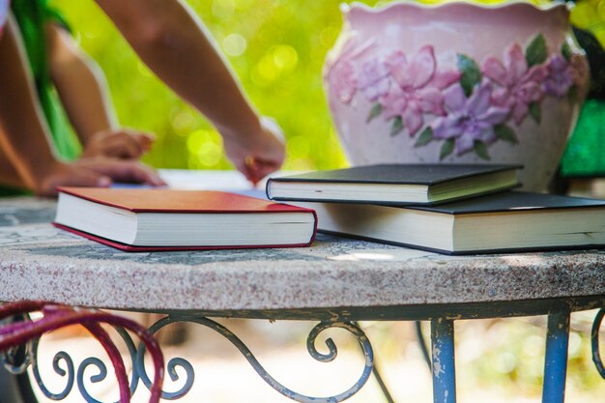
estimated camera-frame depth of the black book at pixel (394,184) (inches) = 36.9
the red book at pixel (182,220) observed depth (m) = 0.912
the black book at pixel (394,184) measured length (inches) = 8.6
